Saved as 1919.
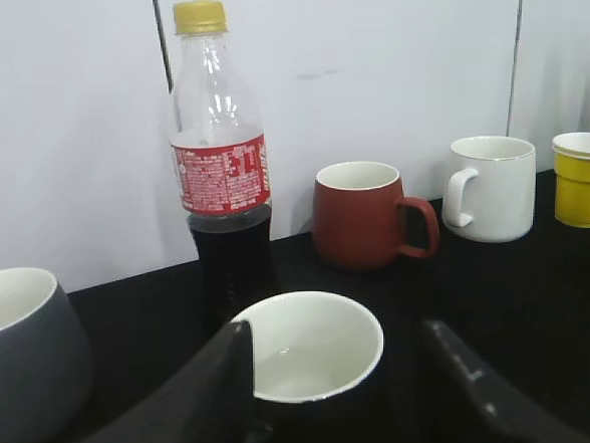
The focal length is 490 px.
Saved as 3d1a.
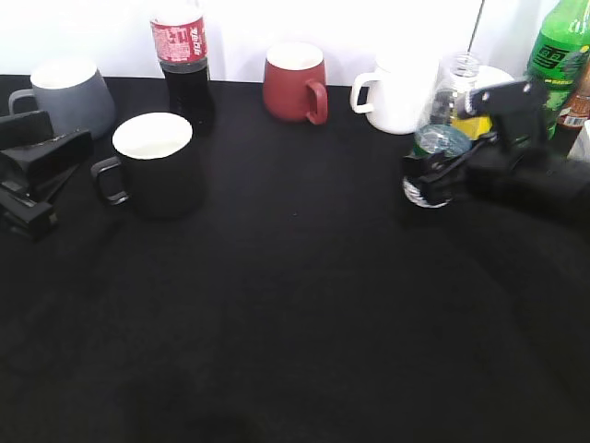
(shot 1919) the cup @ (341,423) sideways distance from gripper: right: 0.5cm
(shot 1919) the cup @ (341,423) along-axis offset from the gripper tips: 6.5cm
